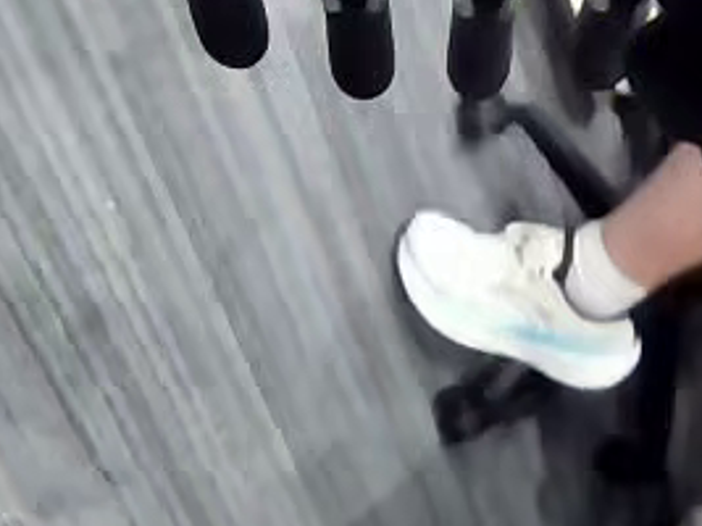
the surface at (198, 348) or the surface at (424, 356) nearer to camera the surface at (198, 348)
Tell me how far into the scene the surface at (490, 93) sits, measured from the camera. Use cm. 17.8cm
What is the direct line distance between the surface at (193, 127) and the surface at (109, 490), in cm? 29.2cm
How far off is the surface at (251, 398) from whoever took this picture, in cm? 74.5cm
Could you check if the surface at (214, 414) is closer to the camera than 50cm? no
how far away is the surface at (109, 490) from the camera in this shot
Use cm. 68.5cm
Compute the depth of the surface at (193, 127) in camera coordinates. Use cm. 69.0cm
